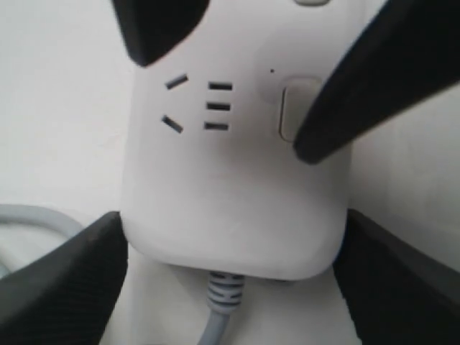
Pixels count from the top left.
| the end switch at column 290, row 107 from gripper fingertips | 5.2 centimetres |
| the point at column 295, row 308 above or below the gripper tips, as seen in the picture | below |
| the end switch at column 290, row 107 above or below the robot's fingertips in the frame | above |
